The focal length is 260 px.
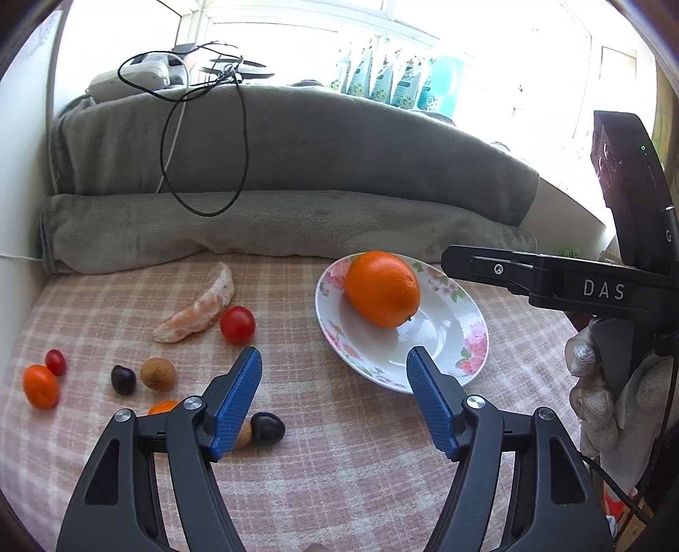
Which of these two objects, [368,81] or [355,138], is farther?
[368,81]

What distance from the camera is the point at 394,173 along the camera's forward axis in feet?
1.07

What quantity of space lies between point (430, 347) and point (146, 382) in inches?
10.16

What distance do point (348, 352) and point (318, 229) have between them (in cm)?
15.8

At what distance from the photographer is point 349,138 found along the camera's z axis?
0.28 m

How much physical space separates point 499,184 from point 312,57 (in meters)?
0.59

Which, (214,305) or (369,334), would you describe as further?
(369,334)

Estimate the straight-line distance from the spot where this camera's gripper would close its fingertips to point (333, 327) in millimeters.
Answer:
85

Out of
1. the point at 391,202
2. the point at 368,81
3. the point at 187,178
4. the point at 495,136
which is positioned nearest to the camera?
the point at 187,178

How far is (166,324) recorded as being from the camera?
0.19m

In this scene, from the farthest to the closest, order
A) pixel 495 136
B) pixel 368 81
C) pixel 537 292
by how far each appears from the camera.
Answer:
pixel 495 136 → pixel 368 81 → pixel 537 292

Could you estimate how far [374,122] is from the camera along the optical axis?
0.28 meters

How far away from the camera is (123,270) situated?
9.50 inches

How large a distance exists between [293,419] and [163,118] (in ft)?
1.11

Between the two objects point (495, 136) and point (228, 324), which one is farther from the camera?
point (495, 136)

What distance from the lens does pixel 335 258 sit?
333mm

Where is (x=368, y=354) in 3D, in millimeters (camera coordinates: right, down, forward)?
(30, 62, 219)

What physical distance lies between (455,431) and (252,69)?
818 mm

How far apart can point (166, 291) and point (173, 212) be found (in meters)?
0.09

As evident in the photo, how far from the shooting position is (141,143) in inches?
8.58

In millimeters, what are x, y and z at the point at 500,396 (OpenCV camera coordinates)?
(172, 118, 211)

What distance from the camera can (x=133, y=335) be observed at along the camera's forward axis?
0.19 m

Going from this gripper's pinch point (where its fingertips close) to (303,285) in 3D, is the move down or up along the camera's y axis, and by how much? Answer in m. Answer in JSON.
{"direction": "up", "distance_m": 0.031}

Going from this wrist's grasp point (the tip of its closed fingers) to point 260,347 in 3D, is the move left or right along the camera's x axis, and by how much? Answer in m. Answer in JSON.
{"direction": "left", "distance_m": 0.064}

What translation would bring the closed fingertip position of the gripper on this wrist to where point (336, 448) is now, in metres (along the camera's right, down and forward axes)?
(0.002, 0.085, 0.031)

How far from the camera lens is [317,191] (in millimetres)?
313

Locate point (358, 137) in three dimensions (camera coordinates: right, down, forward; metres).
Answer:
(0.031, -0.179, 0.286)
